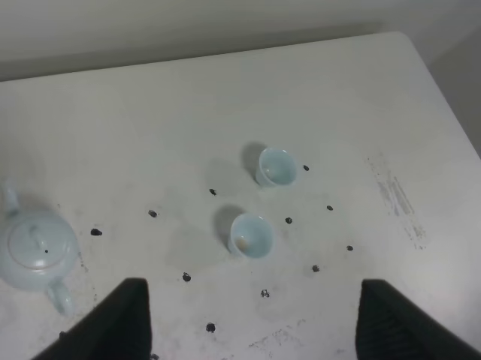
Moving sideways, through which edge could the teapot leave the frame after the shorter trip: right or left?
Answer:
left
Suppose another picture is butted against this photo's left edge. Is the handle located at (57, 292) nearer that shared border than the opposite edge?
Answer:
yes
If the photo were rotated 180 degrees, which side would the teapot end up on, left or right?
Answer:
right
